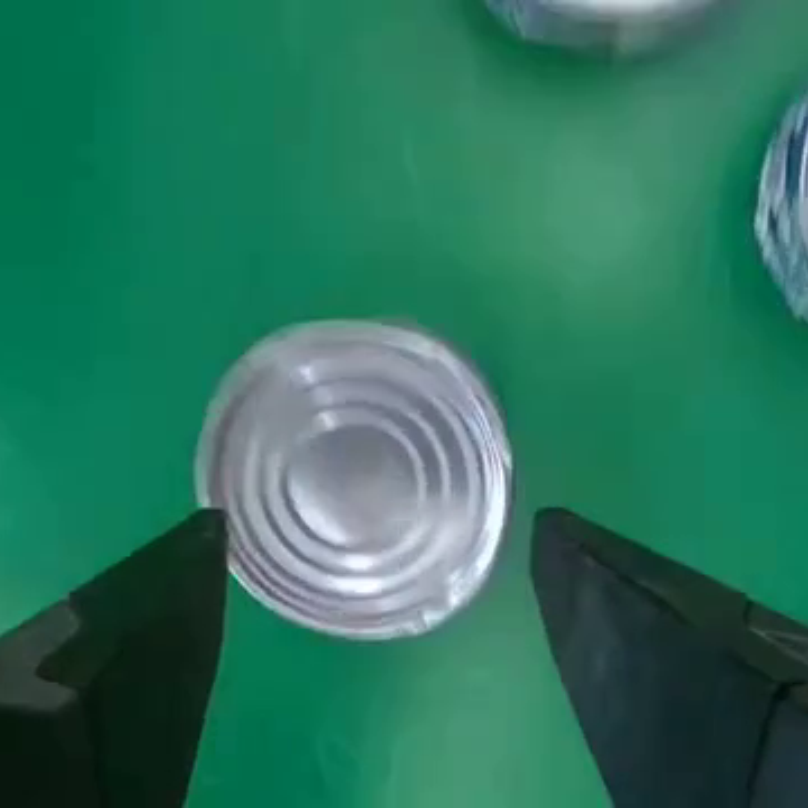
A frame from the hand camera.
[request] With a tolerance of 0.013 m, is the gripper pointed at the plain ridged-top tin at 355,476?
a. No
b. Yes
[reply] a
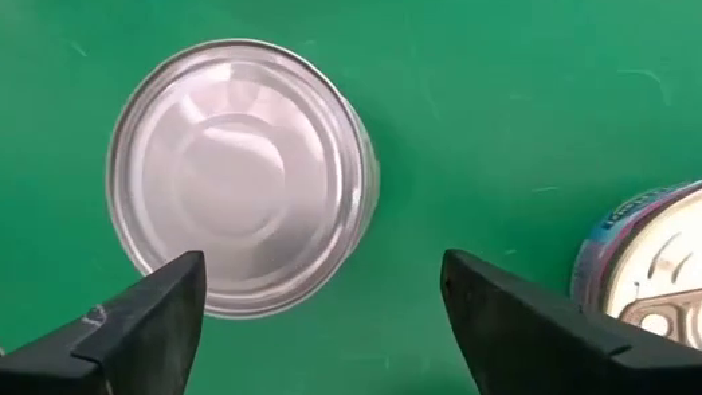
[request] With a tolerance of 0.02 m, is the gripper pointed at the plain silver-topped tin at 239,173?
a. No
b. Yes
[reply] a
